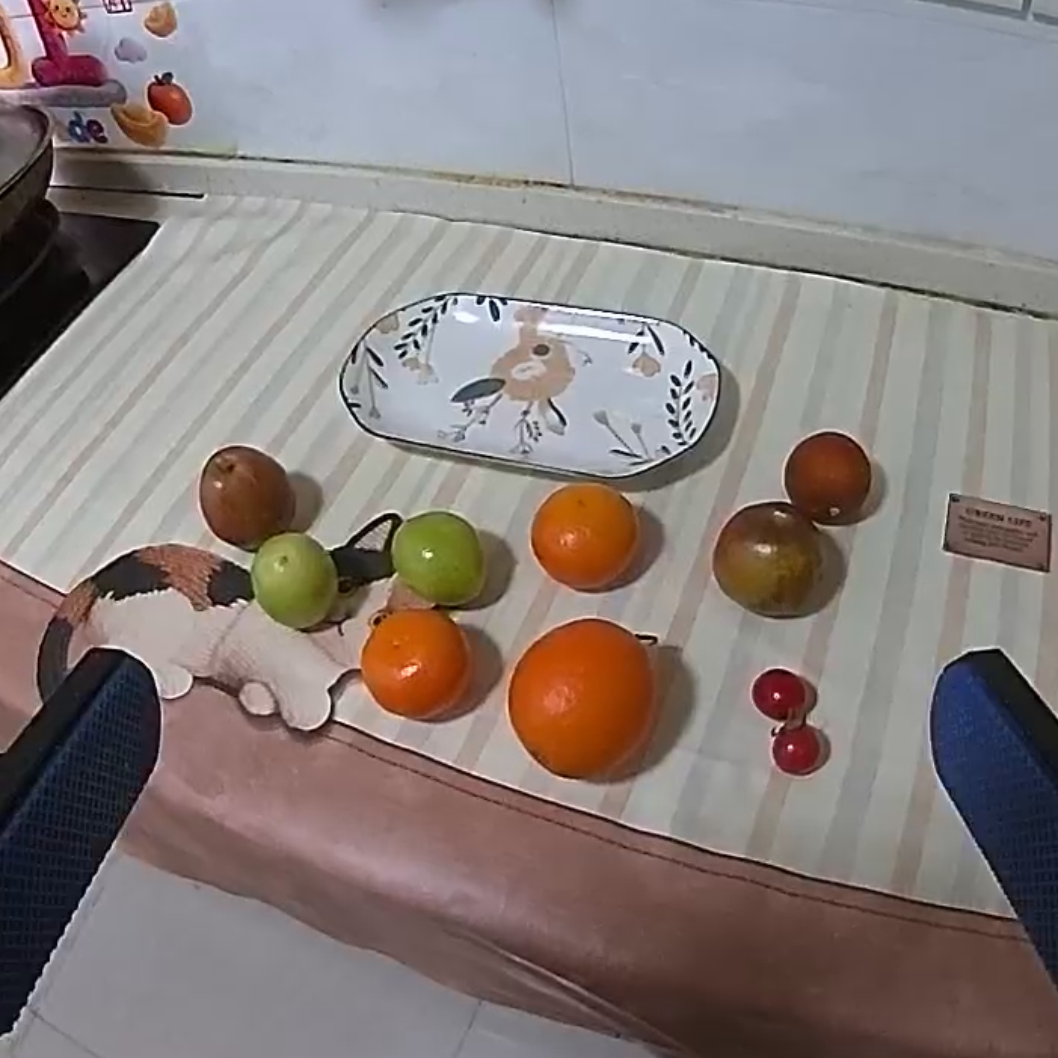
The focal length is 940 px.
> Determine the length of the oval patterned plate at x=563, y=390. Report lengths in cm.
Approx. 27.8 cm
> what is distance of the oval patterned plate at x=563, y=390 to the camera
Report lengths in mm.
Approx. 676 mm
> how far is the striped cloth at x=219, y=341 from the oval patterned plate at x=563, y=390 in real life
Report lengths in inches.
Approx. 12.2 in
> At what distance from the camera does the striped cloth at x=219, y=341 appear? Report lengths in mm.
Approx. 770 mm
